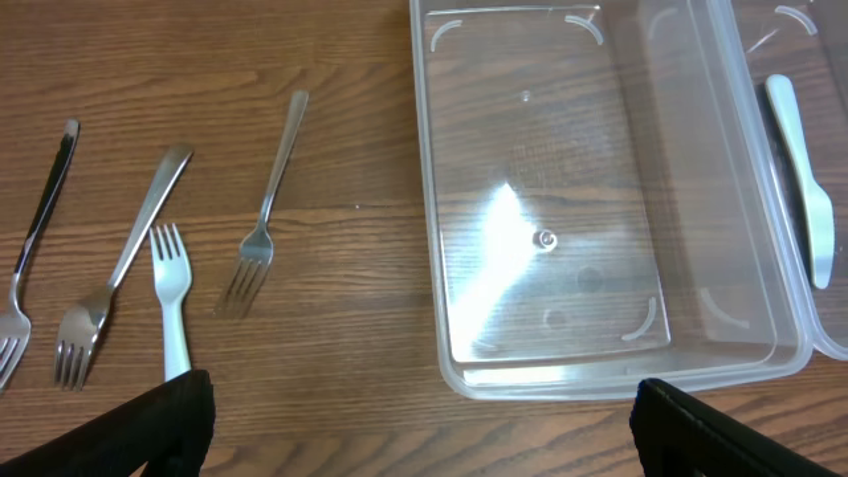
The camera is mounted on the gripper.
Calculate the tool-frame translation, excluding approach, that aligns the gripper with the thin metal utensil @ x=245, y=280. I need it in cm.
12.7cm left, 8.8cm down.
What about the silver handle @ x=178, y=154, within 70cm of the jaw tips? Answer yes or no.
Yes.
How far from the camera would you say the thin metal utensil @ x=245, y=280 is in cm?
30.5cm.
